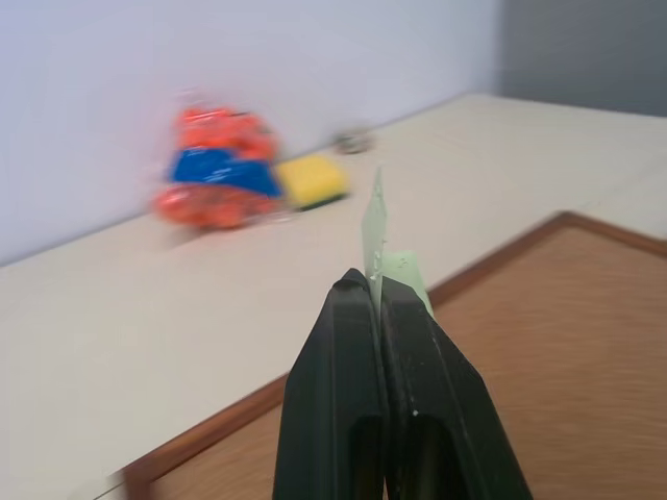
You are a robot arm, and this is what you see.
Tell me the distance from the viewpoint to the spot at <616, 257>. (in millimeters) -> 312 mm
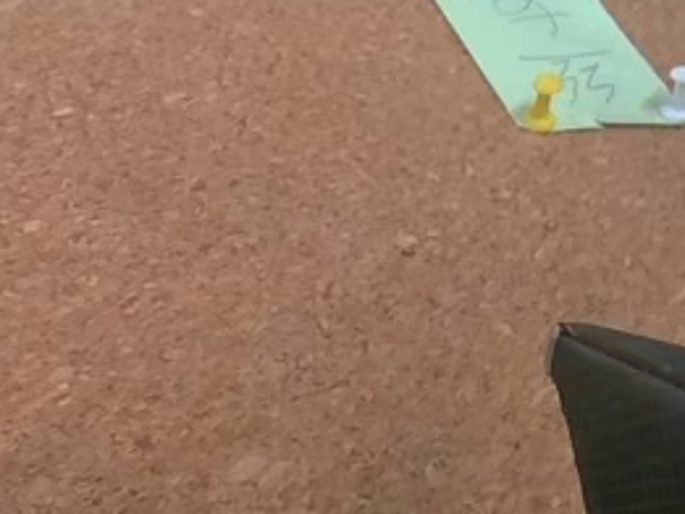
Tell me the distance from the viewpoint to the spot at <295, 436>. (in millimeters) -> 170 mm
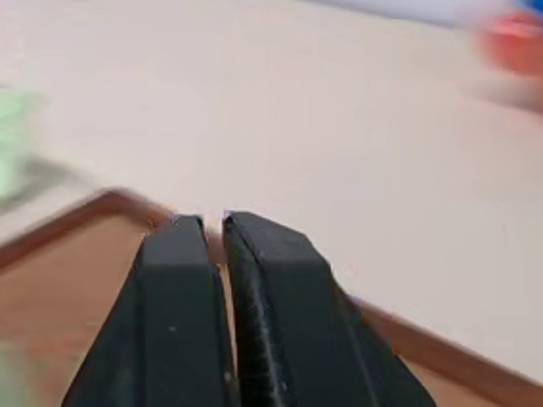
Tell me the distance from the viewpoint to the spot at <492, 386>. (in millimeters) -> 309 mm
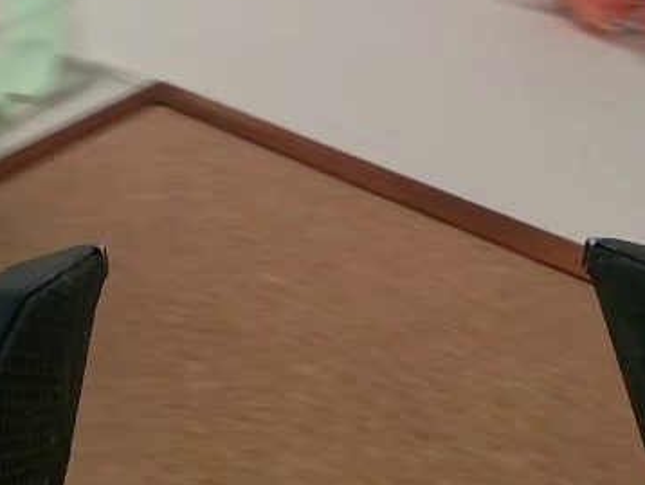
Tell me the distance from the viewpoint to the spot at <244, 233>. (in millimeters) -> 307 mm
